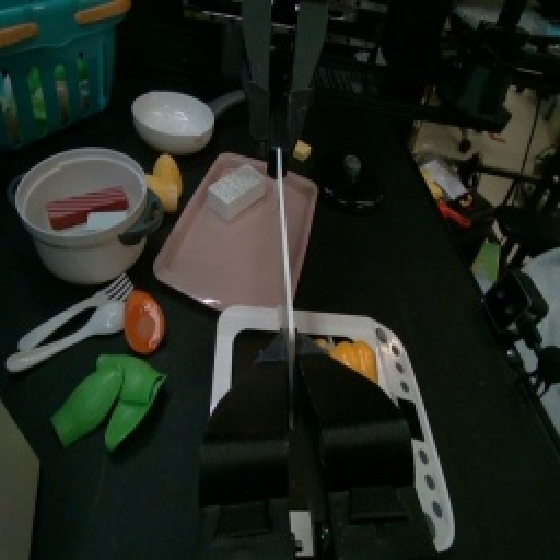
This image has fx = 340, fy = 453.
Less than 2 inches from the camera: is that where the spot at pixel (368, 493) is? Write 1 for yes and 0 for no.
0
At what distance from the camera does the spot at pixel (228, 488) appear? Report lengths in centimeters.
Close to 7.0 centimeters.
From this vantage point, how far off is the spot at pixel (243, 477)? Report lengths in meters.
I'd say 0.070 meters.
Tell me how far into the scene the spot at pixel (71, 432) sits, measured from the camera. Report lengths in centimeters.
Depth: 23.3 centimeters.
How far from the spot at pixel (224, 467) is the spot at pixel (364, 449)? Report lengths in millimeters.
Looks like 29 millimeters.
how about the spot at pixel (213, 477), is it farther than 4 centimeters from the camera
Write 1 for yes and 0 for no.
1
